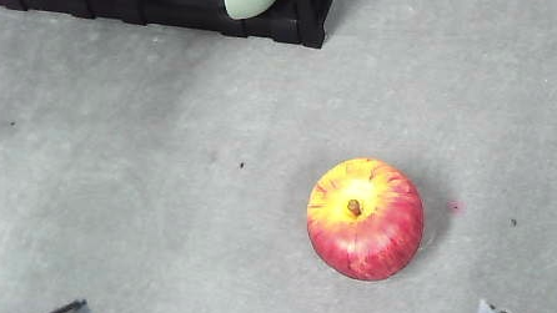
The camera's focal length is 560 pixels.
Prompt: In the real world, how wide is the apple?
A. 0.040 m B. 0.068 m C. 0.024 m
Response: B

